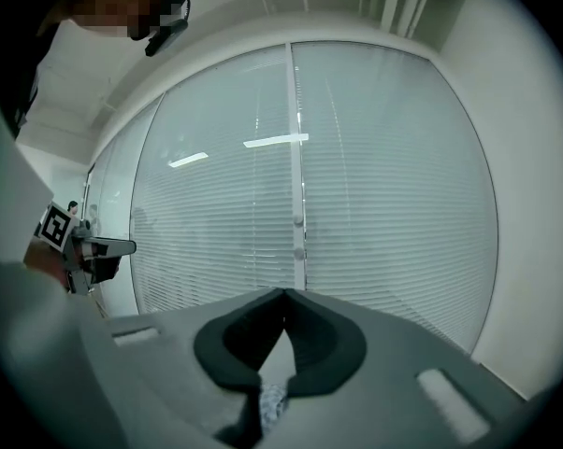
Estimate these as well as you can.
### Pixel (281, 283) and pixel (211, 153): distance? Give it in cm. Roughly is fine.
64 cm

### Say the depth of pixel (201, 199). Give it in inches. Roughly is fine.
23 in

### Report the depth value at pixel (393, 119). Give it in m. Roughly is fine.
0.42 m

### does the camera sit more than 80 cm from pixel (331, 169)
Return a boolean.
False

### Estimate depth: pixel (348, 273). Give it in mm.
444 mm

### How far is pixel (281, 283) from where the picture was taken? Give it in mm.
496 mm

